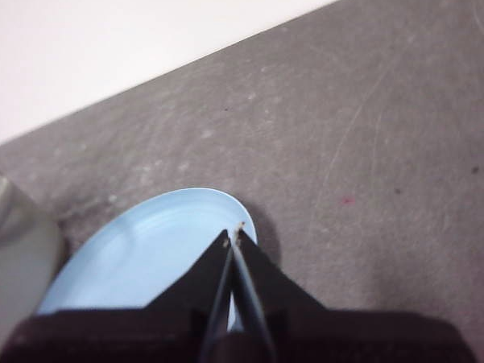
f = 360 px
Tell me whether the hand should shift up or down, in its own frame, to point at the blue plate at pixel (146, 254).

Down

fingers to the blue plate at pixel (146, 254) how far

Approximately 22.4 cm

